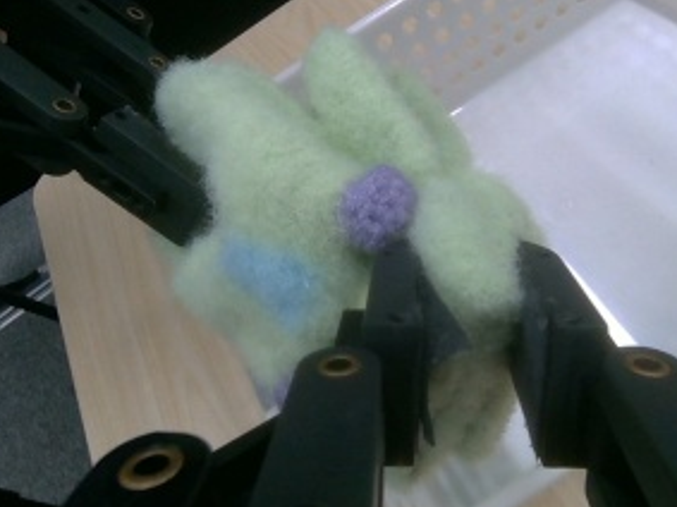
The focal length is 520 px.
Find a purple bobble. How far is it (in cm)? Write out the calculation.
Pixel: (381, 194)
Edge pixels: (346, 239), (406, 179)
Size in pixels = √((406 − 346)² + (239 − 179)²) = 85 px
Actual size ≈ 1.4 cm
Distance = focal length × actual size ÷ size in pixels = 520 × 1.4 ÷ 85 = 8.6 cm
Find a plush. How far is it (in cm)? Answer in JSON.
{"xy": [338, 163], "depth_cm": 9.1}
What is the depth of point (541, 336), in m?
0.075
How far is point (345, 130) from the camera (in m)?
0.099
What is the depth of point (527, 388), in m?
0.081
